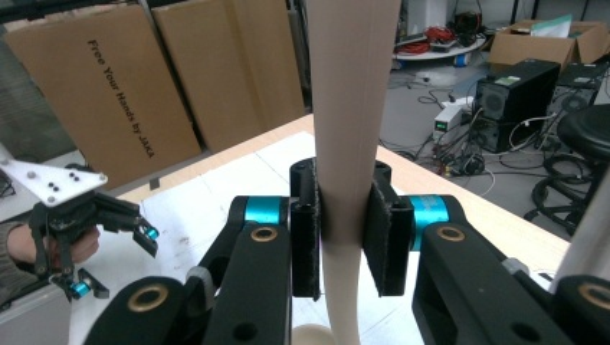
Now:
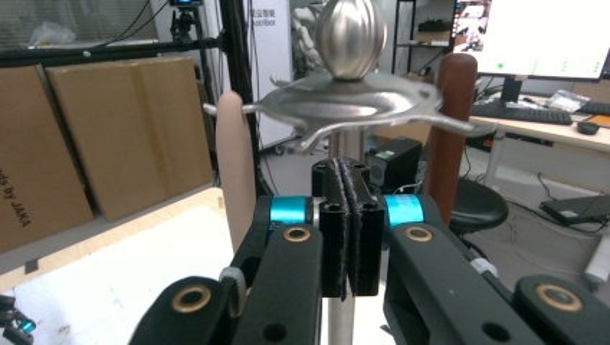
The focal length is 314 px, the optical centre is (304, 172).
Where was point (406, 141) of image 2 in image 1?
[536, 63]
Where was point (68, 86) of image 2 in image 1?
[171, 25]
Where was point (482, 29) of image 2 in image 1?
out of view
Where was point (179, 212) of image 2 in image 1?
[279, 137]
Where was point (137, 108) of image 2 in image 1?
[232, 43]
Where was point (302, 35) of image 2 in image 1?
out of view
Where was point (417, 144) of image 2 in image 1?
[554, 66]
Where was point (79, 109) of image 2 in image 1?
[182, 48]
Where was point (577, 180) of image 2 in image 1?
out of view
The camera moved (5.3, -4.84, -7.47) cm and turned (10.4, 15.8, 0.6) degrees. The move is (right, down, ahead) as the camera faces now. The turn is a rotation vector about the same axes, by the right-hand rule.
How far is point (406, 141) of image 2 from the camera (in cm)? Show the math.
Same point in image 1: (536, 63)
Lens distortion: small
Without the rotation = (536, 63) rotated by (-10.4, -15.8, -0.6) degrees = (415, 133)
Disparity in x = 415 − 406 = 9 px, too small to triangulate
Depth ≈ 198.6 cm
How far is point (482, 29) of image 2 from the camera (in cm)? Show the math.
Same point in image 1: out of view, so can't triangulate
Depth ≈ 149.2 cm
